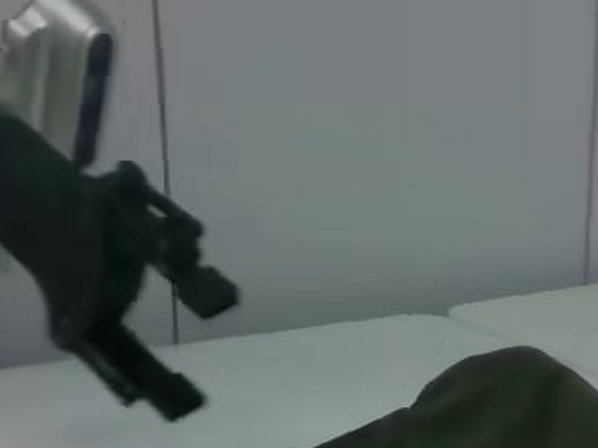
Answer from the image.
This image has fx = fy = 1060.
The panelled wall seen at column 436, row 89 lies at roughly 938mm from the camera.
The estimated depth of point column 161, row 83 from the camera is 855mm.
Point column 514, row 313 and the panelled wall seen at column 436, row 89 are 206mm apart.
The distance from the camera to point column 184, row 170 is 870mm.
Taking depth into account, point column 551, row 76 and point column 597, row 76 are 49mm apart.
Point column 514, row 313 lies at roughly 897mm from the camera.
